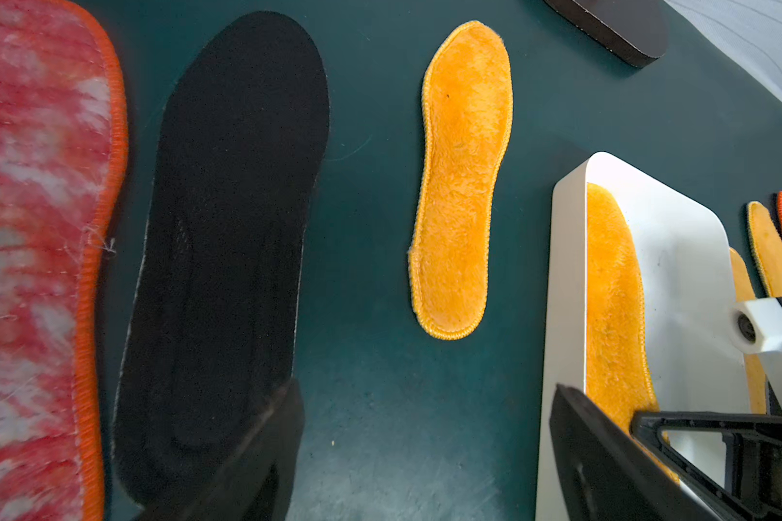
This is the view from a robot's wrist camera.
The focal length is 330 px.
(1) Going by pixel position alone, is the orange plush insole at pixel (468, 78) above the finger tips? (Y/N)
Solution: Y.
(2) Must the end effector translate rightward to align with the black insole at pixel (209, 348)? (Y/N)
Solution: N.
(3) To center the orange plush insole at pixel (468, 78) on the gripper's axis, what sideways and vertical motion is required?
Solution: 3.0 cm right and 6.8 cm up.
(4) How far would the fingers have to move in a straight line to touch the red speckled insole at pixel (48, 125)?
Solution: Around 19.6 cm.
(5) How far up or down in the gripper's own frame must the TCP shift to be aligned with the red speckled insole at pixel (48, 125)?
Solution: 6.0 cm up.
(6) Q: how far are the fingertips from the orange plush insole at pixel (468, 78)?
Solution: Around 22.3 cm.
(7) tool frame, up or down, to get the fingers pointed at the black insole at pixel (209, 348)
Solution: Down.
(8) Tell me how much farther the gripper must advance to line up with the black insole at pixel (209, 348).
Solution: Around 4.5 cm.
